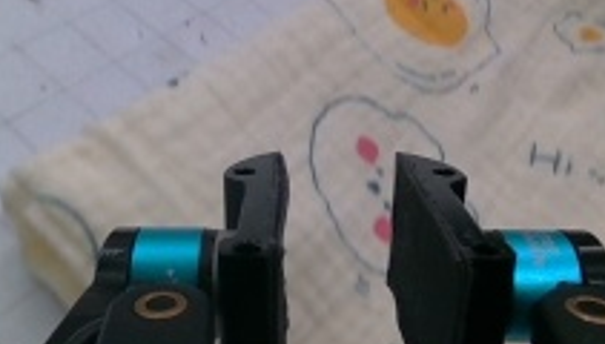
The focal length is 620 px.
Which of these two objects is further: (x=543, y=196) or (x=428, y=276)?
(x=543, y=196)

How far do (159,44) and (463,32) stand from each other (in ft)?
0.370

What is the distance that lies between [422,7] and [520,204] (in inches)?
3.40

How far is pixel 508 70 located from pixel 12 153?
172mm

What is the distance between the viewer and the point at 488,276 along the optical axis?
7.5 centimetres

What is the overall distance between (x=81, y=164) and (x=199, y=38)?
0.077 m

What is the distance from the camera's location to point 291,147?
181 mm

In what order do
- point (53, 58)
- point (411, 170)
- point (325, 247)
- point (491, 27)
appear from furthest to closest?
point (491, 27), point (53, 58), point (325, 247), point (411, 170)

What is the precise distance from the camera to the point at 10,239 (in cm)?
14.7

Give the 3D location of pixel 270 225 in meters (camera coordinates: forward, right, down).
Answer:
(0.081, -0.004, 0.007)

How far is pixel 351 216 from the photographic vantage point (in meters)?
0.174

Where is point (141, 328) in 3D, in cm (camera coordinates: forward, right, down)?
(6.4, -1.7, 1.6)

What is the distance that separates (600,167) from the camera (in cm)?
21.0

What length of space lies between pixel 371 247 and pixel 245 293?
0.316ft

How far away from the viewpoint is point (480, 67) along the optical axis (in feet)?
0.750

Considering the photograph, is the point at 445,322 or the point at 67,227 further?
the point at 67,227

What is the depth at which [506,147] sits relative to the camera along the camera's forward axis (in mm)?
206

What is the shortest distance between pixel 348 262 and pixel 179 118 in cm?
5.9

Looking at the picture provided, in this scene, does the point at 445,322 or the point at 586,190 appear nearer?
the point at 445,322

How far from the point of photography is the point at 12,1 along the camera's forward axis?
20.1cm

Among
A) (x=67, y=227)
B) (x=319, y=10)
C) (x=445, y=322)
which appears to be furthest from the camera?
(x=319, y=10)

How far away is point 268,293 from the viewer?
0.249ft

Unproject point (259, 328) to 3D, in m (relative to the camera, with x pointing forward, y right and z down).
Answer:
(0.077, -0.005, 0.019)
